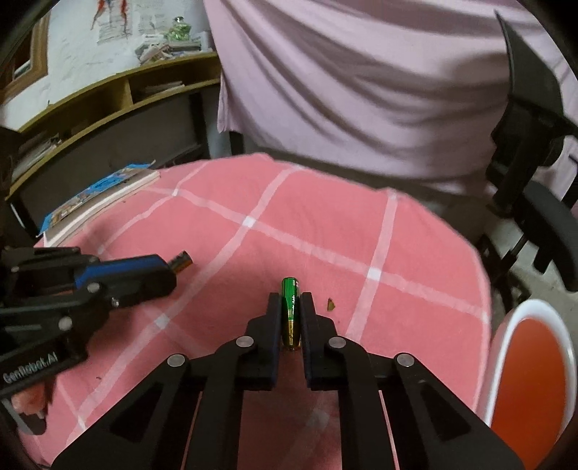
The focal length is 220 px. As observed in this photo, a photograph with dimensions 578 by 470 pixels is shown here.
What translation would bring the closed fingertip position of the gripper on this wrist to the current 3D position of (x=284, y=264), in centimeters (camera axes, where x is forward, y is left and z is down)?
(2.6, 0.3, -2.0)

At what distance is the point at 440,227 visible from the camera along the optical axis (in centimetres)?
17.5

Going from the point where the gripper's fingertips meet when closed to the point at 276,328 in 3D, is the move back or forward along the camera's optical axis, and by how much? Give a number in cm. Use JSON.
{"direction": "back", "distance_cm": 3.7}

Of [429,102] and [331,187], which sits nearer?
[331,187]

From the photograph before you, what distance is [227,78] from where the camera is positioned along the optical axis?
749mm

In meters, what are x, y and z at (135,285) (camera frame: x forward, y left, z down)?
(0.094, 0.078, 0.023)

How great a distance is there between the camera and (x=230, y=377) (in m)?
0.062

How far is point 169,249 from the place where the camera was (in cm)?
16.0

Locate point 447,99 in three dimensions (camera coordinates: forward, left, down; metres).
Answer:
(0.492, -0.550, -0.486)

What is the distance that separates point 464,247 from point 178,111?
4.506 ft

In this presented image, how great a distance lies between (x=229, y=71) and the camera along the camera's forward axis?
0.717 metres

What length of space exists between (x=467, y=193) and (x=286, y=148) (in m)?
0.790

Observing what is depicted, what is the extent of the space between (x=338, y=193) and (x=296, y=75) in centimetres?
76.1

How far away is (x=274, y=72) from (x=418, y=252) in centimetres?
89.1

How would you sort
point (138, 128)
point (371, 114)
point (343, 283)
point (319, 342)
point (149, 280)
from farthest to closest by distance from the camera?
1. point (138, 128)
2. point (371, 114)
3. point (343, 283)
4. point (149, 280)
5. point (319, 342)

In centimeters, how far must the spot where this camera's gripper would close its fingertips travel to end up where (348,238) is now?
7.1

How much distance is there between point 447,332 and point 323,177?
0.182 m

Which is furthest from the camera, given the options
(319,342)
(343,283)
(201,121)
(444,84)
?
(201,121)

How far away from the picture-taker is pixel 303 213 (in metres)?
0.184

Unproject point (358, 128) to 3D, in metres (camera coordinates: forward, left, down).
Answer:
(0.731, -0.269, -0.424)

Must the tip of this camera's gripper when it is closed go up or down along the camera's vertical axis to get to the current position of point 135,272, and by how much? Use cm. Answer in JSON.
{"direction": "up", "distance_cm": 2.0}

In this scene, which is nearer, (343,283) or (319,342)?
(319,342)

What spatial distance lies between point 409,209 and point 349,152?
0.715m

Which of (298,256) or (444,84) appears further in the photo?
(444,84)

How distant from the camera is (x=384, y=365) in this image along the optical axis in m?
0.069

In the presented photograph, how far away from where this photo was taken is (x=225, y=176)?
22.4 centimetres

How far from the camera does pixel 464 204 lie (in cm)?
73.6
